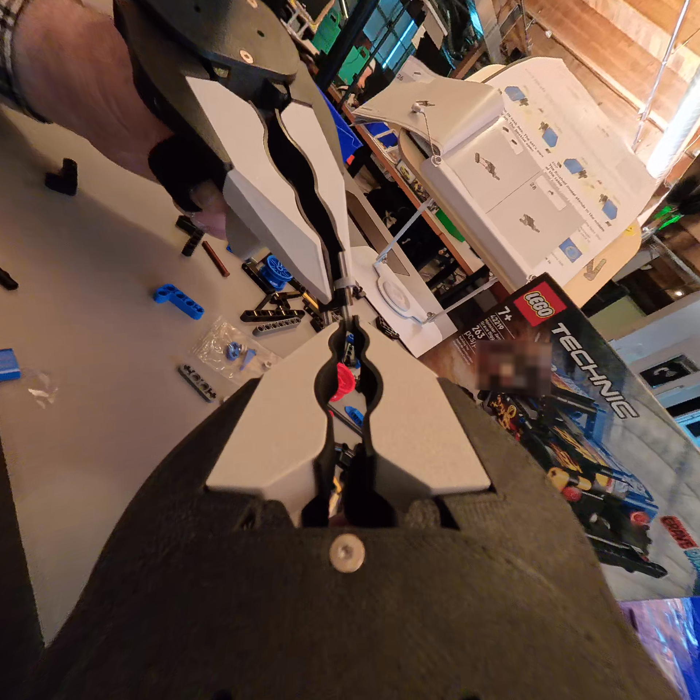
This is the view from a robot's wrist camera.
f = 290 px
Which of these is closer to the viewer: the small grey bush @ (343, 283) or the spot at pixel (444, 126)? Answer: The small grey bush @ (343, 283) is closest.
At what distance from the camera does the instruction booklet @ (511, 170) appear? Answer: Roughly 39 cm.
Quick one: depth of the plastic bag @ (227, 348)? Answer: That's 23 cm.
